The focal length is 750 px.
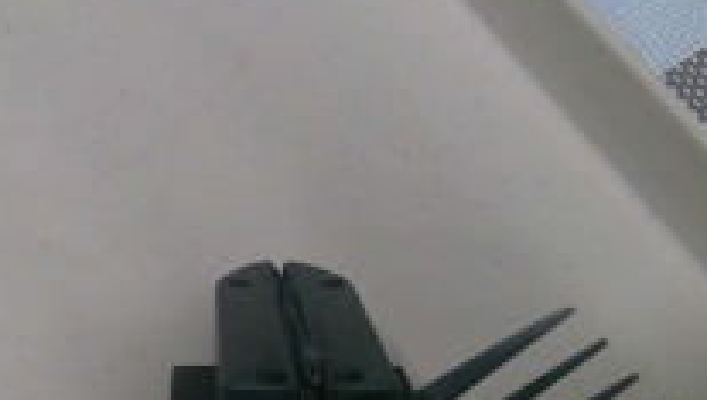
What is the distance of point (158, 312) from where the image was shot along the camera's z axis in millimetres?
113

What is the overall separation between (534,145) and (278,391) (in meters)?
0.08

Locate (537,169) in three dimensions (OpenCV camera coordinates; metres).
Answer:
(0.030, -0.005, 0.136)

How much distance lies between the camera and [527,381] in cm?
11.9

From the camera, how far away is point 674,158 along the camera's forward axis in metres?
0.13

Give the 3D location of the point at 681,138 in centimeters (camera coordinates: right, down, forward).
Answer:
(5.1, -0.9, 13.1)

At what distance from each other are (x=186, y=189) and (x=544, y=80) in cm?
6.6

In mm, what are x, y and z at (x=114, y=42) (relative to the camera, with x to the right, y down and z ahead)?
(-43, -28, 131)

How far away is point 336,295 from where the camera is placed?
0.300ft

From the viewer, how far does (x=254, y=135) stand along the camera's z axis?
129 mm

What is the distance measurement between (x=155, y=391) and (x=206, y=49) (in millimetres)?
62

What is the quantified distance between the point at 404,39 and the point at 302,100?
0.02 metres

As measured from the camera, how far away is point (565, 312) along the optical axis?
125mm

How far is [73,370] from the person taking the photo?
106mm

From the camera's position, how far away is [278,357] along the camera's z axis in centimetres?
7.8

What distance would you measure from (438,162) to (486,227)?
0.54 inches

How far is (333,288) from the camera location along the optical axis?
0.09 meters

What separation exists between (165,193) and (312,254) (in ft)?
0.09
